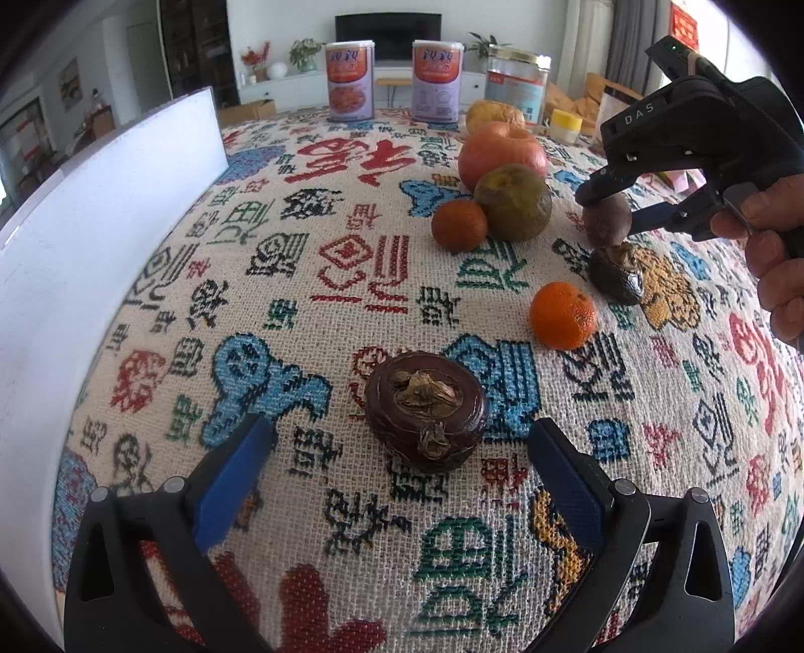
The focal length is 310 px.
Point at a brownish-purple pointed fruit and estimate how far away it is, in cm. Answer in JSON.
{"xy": [607, 219], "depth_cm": 16.6}
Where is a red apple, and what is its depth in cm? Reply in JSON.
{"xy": [501, 153], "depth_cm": 17.8}
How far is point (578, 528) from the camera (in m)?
0.063
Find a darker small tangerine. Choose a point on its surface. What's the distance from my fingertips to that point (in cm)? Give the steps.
Where the fingertips would meet: pixel (397, 413), depth ≈ 13.1 cm
Darker small tangerine: pixel (459, 225), depth ≈ 16.0 cm
Forward = object depth - fingertip depth = 16.0 - 13.1 = 2.9 cm
Right of the fingertips ≈ 3.3 cm
Down from the fingertips ≈ -9.3 cm
Distance = sqrt(forward^2 + right^2 + down^2) = sqrt(2.9^2 + 3.3^2 + (-9.3)^2) = 10.3 cm
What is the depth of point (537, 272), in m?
0.169
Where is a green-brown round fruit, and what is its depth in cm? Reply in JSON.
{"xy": [514, 202], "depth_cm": 15.4}
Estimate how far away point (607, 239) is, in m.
0.172
